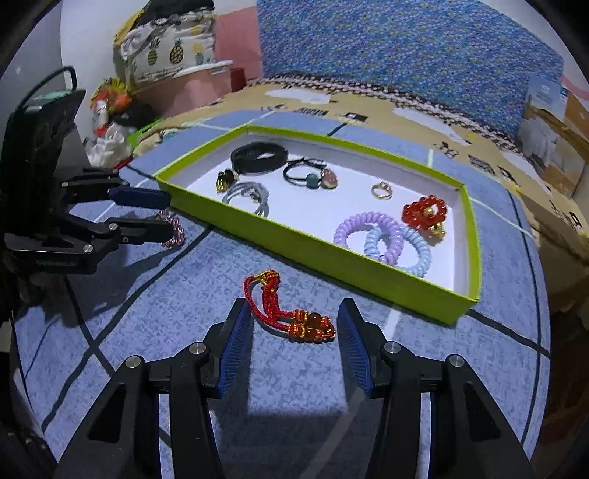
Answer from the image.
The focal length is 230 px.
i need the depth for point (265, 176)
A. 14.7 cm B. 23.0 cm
B. 23.0 cm
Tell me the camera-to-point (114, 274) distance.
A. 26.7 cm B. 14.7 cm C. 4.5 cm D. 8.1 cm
B. 14.7 cm
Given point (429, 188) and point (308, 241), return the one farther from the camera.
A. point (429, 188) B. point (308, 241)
A. point (429, 188)
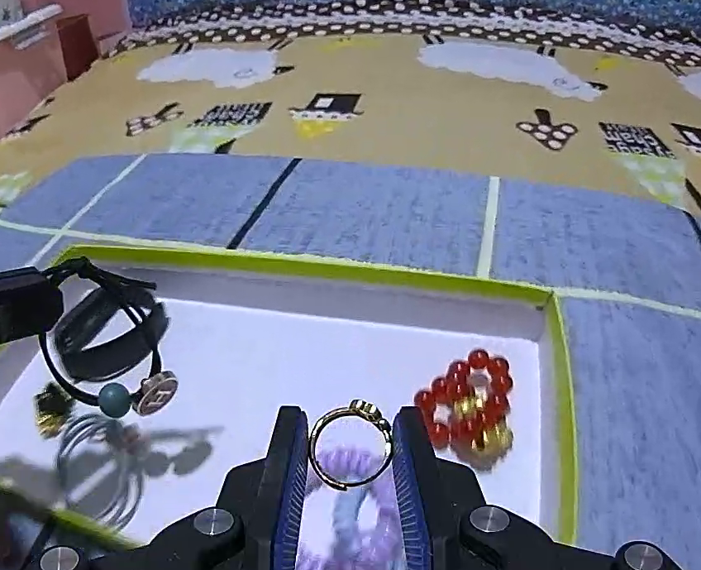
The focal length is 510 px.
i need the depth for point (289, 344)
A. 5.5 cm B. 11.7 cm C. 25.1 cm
C. 25.1 cm
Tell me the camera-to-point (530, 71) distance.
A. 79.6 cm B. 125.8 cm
A. 79.6 cm
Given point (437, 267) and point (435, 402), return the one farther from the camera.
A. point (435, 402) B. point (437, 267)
B. point (437, 267)
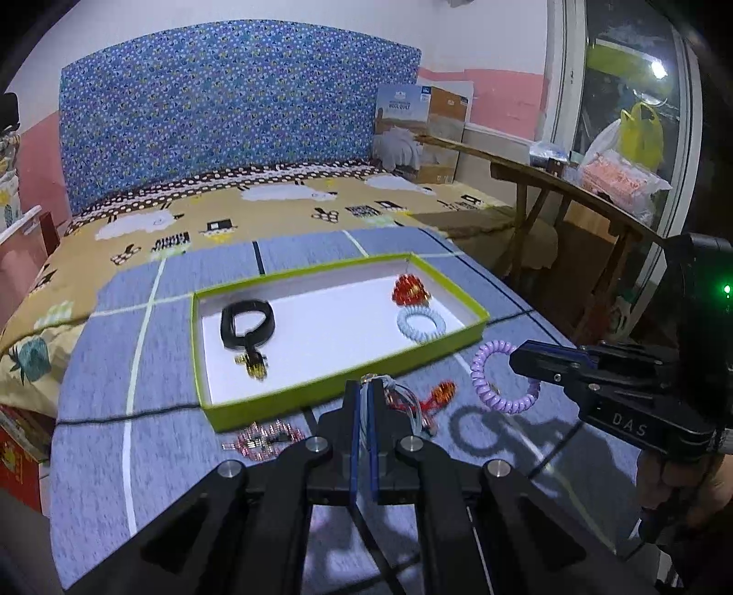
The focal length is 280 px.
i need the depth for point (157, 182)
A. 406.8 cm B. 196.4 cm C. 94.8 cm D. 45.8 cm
C. 94.8 cm
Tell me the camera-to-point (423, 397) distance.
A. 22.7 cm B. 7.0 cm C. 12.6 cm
A. 22.7 cm
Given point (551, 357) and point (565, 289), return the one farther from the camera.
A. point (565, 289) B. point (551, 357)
A. point (565, 289)
